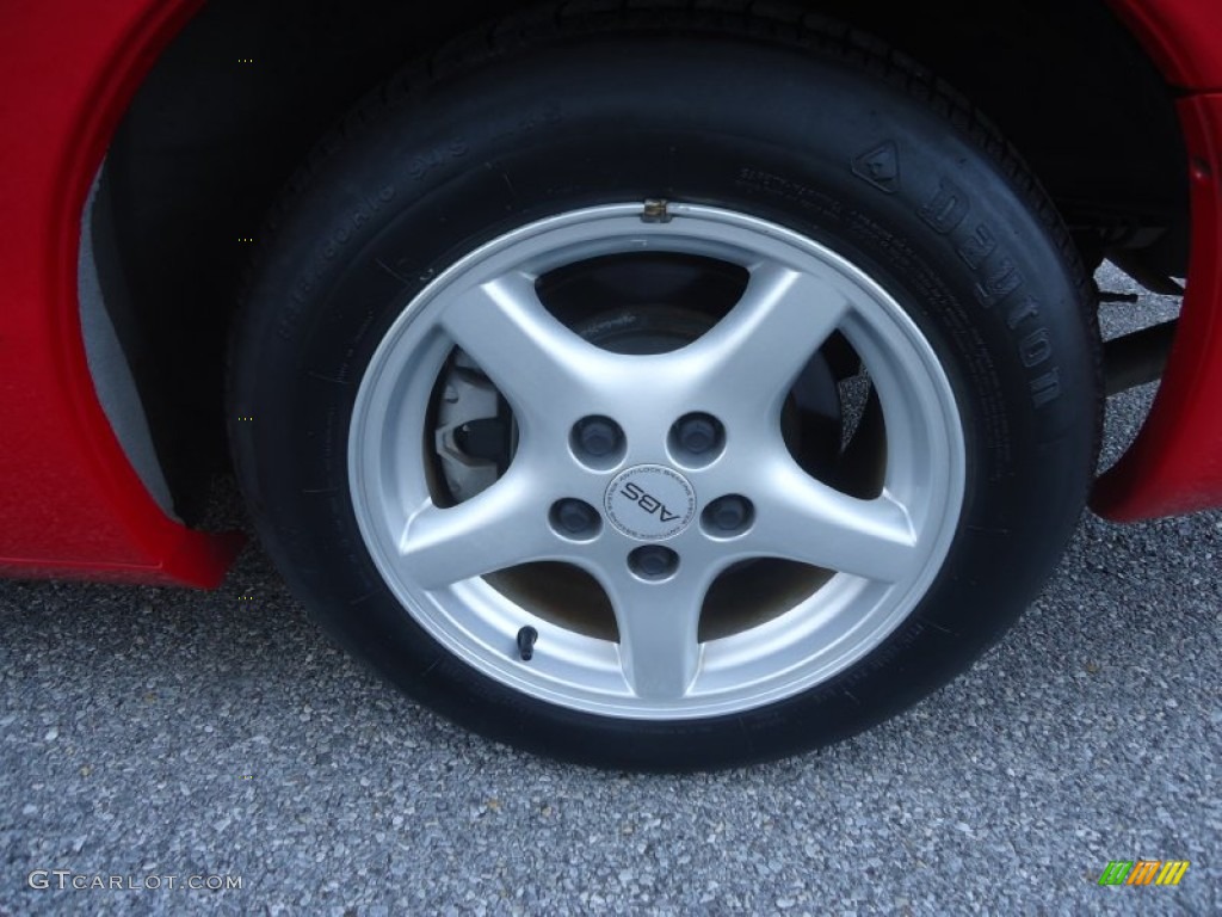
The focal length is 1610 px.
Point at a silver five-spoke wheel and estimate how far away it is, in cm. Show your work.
Pixel: (656, 472)
Edge pixels: (349, 453), (960, 492)
Apparent span = √((960 − 349)² + (492 − 453)²) = 612 px
Actual span ≈ 43.9 cm
Distance from the camera = focal length × actual span ÷ apparent span = 1610 × 43.9 ÷ 612 = 115.5 cm
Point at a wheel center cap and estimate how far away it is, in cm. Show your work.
Pixel: (649, 503)
Edge pixels: (603, 500), (695, 504)
Apparent span = √((695 − 603)² + (504 − 500)²) = 92 px
Actual span ≈ 6.5 cm
Distance from the camera = focal length × actual span ÷ apparent span = 1610 × 6.5 ÷ 92 = 113.8 cm
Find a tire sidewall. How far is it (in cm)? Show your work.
Pixel: (715, 158)
Edge pixels: (245, 322), (1087, 348)
Apparent span = √((1087 − 245)² + (348 − 322)²) = 842 px
Actual span ≈ 56.3 cm
Distance from the camera = focal length × actual span ÷ apparent span = 1610 × 56.3 ÷ 842 = 107.7 cm
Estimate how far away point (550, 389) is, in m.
1.122
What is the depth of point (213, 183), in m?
1.192
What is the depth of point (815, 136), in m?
1.038
